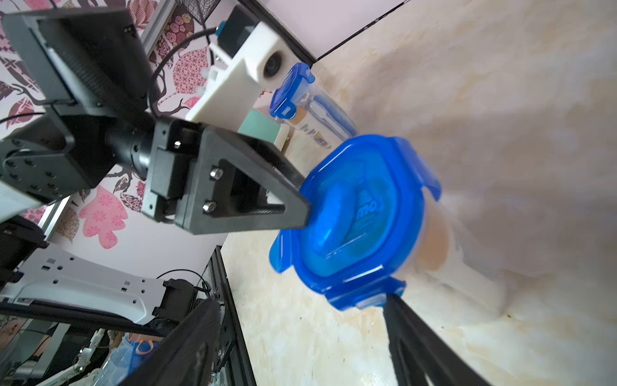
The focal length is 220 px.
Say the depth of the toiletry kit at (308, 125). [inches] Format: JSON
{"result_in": 13.9}
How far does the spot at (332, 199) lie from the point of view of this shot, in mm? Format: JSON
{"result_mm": 130}
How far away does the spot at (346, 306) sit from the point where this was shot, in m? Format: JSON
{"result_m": 0.105}
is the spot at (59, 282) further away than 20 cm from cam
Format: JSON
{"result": true}
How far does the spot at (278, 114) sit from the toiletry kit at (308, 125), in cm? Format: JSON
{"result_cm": 5.1}
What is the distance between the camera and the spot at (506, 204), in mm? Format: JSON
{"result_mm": 185}
